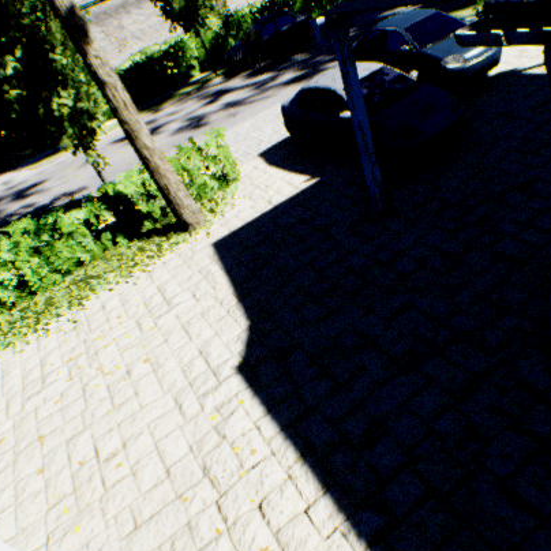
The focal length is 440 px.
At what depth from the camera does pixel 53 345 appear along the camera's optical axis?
28.7 ft

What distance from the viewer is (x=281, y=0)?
27852 millimetres

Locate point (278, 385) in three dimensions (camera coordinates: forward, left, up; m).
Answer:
(5.77, -0.06, -1.50)

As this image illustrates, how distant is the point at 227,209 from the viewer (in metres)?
10.9

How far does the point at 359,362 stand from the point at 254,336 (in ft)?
6.12

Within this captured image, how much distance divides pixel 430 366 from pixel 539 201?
3725mm

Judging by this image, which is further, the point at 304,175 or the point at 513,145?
the point at 304,175

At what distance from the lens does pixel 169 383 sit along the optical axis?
6.61 m

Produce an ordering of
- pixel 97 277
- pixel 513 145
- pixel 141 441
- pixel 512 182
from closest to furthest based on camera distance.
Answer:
1. pixel 141 441
2. pixel 512 182
3. pixel 513 145
4. pixel 97 277

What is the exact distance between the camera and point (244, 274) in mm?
8280

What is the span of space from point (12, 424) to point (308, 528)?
5.52 m

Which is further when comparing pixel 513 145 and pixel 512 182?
pixel 513 145

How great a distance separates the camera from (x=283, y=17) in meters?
23.2

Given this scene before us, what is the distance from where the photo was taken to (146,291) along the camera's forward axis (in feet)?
30.0

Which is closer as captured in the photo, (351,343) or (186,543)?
(186,543)

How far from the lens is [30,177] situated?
2133cm

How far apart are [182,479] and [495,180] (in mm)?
7064

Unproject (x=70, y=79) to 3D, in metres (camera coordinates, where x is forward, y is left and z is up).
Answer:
(11.88, 5.05, 4.79)

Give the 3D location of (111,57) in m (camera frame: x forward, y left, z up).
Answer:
(27.80, 9.45, 12.52)

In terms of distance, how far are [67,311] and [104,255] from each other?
2115mm

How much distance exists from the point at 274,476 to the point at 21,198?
18.3 metres

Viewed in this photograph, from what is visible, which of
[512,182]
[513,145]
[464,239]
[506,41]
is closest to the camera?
[506,41]

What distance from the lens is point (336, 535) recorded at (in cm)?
396
